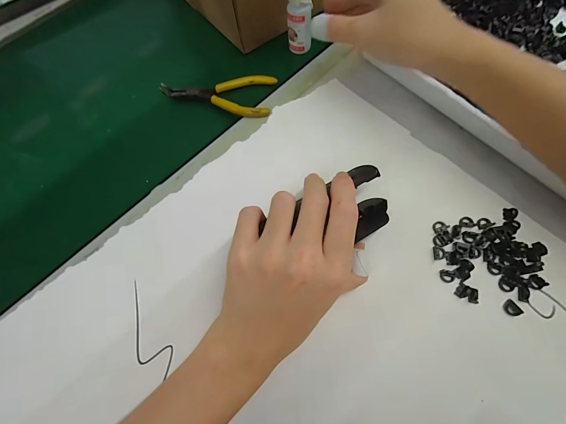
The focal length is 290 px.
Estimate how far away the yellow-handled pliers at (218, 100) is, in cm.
29.3
